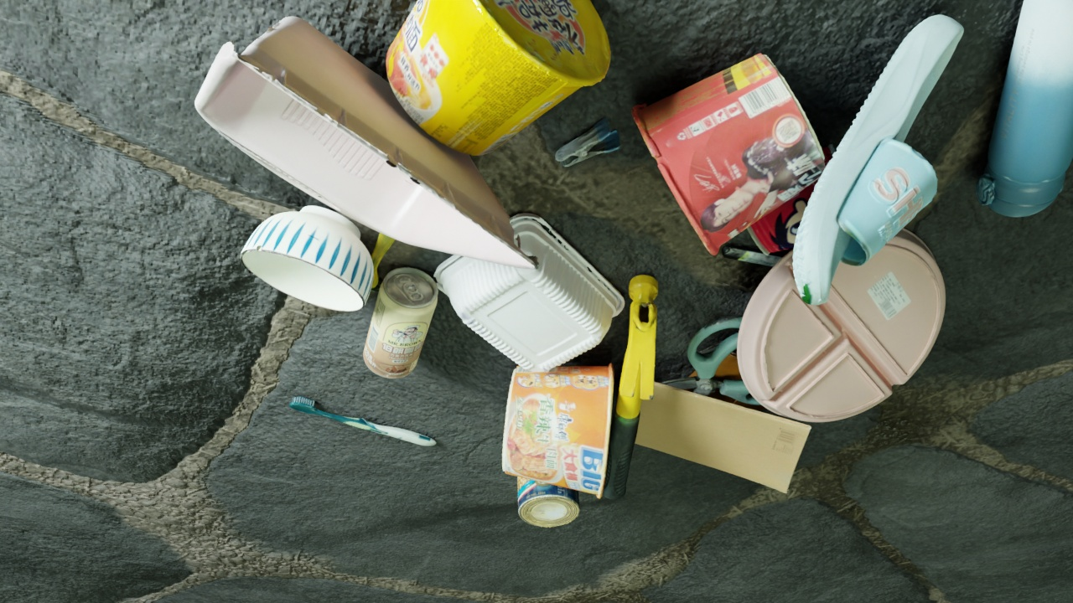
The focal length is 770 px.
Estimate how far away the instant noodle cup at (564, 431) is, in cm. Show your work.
Edge pixels: (596, 366), (597, 498)
Actual span ≈ 14.7 cm
Span in the image = sqrt((597 - 596)^2 + (498 - 366)^2) = 132 px
Distance from the camera = focal length * actual span / span in the image = 770 * 14.7 / 132 = 85.8 cm
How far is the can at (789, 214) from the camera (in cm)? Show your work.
Edge pixels: (832, 153), (752, 239)
Actual span ≈ 10.5 cm
Span in the image = sqrt((832 - 752)^2 + (239 - 153)^2) = 117 px
Distance from the camera = focal length * actual span / span in the image = 770 * 10.5 / 117 = 69.1 cm
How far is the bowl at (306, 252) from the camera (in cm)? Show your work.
Edge pixels: (241, 258), (371, 258)
Actual span ≈ 11.9 cm
Span in the image = 371 - 241 = 130 px
Distance from the camera = focal length * actual span / span in the image = 770 * 11.9 / 130 = 70.5 cm
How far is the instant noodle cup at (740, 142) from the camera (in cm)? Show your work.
Edge pixels: (635, 106), (717, 253)
Actual span ≈ 13.4 cm
Span in the image = sqrt((717 - 635)^2 + (253 - 106)^2) = 168 px
Distance from the camera = focal length * actual span / span in the image = 770 * 13.4 / 168 = 61.4 cm
